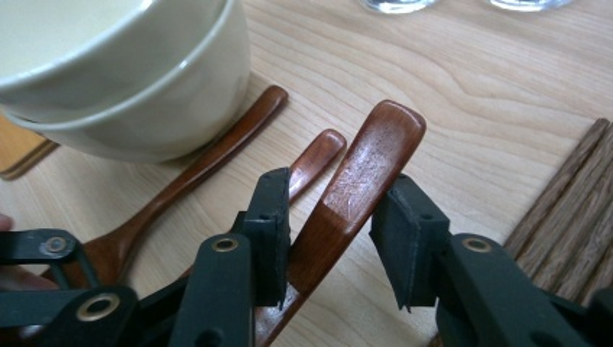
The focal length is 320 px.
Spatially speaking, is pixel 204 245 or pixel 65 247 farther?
pixel 65 247

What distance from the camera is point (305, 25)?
0.21 m

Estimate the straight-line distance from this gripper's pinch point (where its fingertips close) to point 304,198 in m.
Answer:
0.04

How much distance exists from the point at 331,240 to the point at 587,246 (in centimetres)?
9.9

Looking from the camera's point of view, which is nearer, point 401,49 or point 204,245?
point 204,245

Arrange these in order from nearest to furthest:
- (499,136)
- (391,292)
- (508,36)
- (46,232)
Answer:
(46,232)
(391,292)
(499,136)
(508,36)

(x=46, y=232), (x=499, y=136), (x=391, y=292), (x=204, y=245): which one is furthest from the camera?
(x=499, y=136)

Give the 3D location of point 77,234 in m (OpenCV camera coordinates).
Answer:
(-0.127, 0.034, 0.173)

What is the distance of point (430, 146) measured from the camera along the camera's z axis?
0.15 m

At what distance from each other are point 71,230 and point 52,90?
0.11 m

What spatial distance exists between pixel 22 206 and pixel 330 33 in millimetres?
222

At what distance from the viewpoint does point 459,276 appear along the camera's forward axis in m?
0.06

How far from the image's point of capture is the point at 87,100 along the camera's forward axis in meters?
0.11

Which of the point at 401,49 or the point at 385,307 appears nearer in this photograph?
the point at 385,307

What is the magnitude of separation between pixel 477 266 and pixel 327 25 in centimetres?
18.8

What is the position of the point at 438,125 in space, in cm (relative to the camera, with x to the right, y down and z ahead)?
(6.5, -2.4, 15.3)

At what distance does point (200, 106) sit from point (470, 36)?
0.496 feet

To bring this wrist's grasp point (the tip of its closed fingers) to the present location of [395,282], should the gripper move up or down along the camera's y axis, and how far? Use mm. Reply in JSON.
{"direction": "down", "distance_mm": 23}

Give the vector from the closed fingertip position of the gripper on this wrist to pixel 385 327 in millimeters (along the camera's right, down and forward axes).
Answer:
(21, 51, 5)

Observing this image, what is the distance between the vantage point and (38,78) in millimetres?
96

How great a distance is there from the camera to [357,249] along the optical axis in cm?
13.4

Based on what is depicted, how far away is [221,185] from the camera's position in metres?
0.17

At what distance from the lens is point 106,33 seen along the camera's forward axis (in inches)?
3.72

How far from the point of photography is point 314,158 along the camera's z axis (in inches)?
6.06

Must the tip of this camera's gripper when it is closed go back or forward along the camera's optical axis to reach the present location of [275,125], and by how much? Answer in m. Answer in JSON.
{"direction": "forward", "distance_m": 0.064}

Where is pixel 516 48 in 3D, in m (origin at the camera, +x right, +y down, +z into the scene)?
(0.111, -0.066, 0.164)

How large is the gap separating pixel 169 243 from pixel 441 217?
5.20 inches
